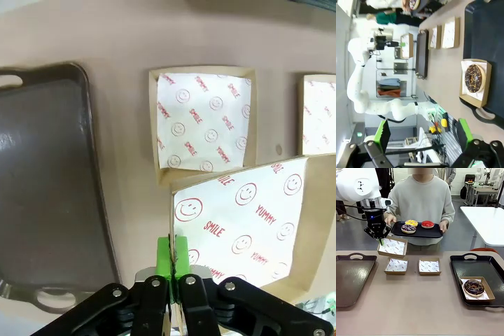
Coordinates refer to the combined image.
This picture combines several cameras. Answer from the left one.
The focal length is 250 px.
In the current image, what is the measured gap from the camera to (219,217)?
151mm

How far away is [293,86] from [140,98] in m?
0.213

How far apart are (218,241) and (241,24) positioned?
0.919 feet

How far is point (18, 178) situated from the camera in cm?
33.5

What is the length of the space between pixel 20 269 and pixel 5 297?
0.098 metres

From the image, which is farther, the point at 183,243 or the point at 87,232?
the point at 87,232

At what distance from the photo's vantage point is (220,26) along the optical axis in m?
0.289

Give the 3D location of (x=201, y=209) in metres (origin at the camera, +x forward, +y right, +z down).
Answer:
(0.144, 0.019, 0.024)

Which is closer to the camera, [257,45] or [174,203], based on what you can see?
[174,203]

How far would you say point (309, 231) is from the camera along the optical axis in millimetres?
178

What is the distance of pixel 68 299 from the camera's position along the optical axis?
409mm

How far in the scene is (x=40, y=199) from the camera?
347mm

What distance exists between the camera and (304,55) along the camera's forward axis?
0.302m

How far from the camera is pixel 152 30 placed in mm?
289

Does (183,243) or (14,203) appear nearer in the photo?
(183,243)

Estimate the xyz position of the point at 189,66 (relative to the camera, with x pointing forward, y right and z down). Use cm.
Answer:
(30.5, 2.6, -13.0)

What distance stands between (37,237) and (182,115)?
297 millimetres
